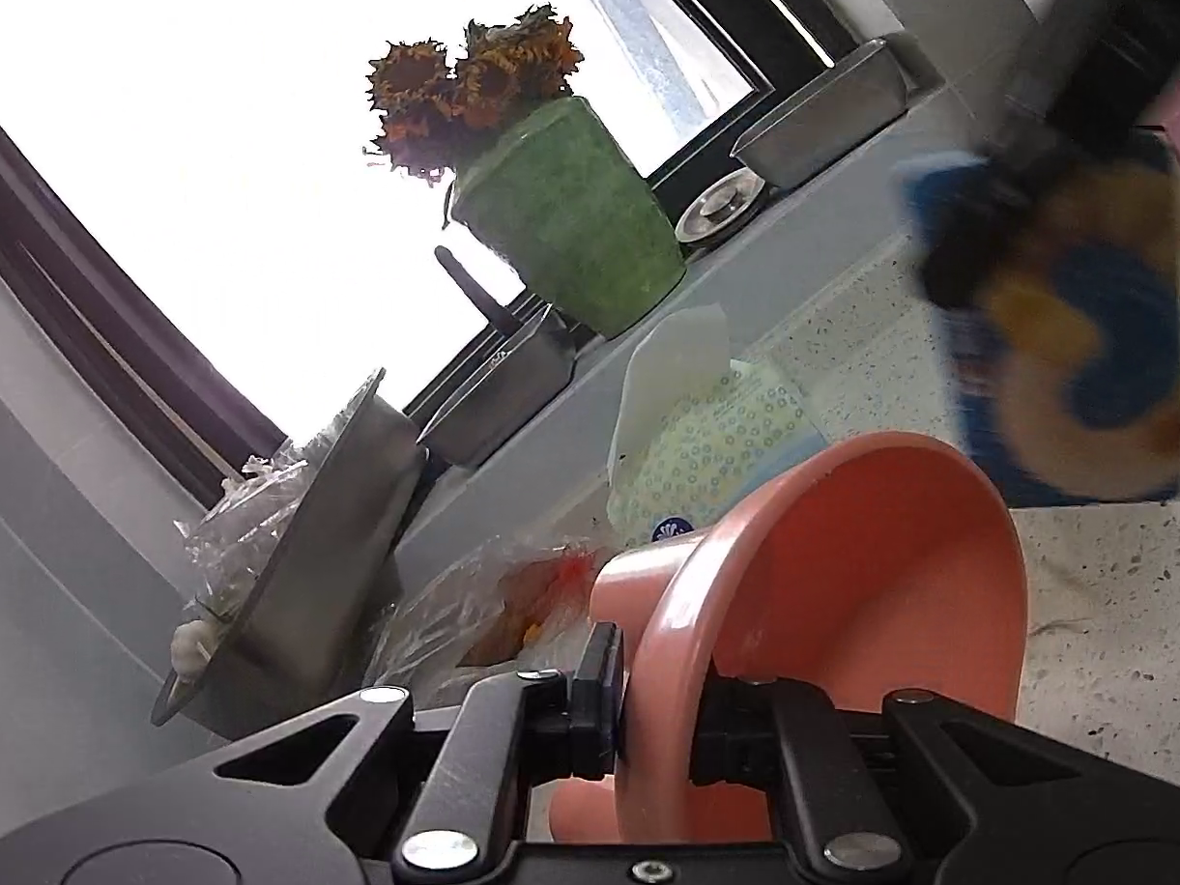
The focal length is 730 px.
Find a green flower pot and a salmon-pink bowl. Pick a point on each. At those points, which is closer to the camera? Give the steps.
Green flower pot: pixel (556, 200), depth ≈ 44.6 cm
Salmon-pink bowl: pixel (873, 571), depth ≈ 17.9 cm
Compare the depths: 17.9 < 44.6
Answer: salmon-pink bowl
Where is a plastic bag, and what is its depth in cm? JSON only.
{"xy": [513, 601], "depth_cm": 48.6}
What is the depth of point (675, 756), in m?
0.096
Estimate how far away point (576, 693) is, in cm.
10.4
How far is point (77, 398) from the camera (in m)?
0.576
